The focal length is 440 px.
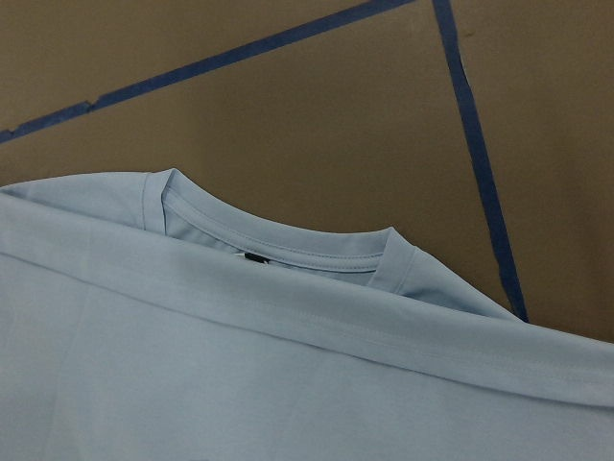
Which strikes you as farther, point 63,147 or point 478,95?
point 63,147

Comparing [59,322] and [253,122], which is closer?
[253,122]

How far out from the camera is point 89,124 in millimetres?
339

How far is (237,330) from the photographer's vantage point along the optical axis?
11.88 inches

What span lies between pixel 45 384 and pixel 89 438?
2.12 inches

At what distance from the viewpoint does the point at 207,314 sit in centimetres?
30.5

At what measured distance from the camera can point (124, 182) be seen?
32.3 cm

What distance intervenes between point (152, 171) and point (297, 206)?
4.47 inches

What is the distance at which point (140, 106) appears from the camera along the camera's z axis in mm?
330

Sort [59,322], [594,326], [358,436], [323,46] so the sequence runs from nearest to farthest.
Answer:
[594,326]
[358,436]
[323,46]
[59,322]

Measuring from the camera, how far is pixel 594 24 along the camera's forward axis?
257 mm

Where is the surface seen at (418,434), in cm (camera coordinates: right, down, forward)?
(6.7, 12.5, 27.0)

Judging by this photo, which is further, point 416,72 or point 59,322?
point 59,322

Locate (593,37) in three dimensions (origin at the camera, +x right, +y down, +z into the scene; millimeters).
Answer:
(166, -111, 257)

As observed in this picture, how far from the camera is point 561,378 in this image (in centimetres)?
24.9

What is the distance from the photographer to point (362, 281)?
285 mm

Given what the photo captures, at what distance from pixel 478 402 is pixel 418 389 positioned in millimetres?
35

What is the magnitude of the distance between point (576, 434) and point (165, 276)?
272 millimetres

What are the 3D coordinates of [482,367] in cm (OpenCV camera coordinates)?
(10.2, 8.1, 26.1)

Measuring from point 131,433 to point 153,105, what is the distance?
0.237 m

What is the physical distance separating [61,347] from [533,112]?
0.363m

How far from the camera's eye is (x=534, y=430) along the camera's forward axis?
254 mm

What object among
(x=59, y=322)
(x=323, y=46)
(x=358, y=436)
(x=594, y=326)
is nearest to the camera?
(x=594, y=326)
